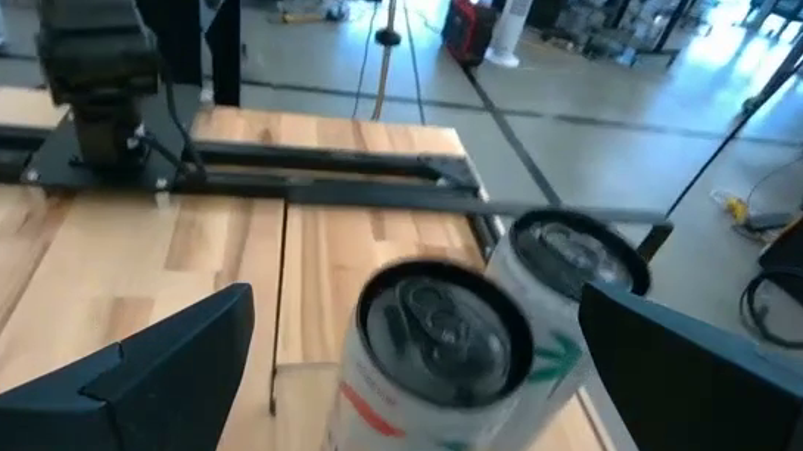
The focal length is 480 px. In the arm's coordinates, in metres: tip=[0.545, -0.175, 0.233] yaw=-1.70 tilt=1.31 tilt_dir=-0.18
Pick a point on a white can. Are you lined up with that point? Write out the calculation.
White can: pixel (438, 338)
Spot straight below the gripper: (393, 382)
Gap right in the image ≈ 0.013 m
Gap up in the image ≈ 0.015 m
Image right, in the arm's axes = (cos(yaw), sin(yaw)) = (cos(-1.70), sin(-1.70)) = (-0.129, -0.992)
Image up, in the arm's axes = (-sin(yaw), cos(yaw)) = (0.992, -0.129)
Move = gap right × image right + gap up × image up = 0.013 × (-0.129, -0.992) + 0.015 × (0.992, -0.129) = (0.013, -0.015) m
New position = tip + move = (0.545, -0.175) + (0.013, -0.015) = (0.558, -0.190) m
Length of the move = √(0.013² + (-0.015)²) = 0.01985 m
Lined up (within 0.02 m)? 0.01985 < 0.02, so yes
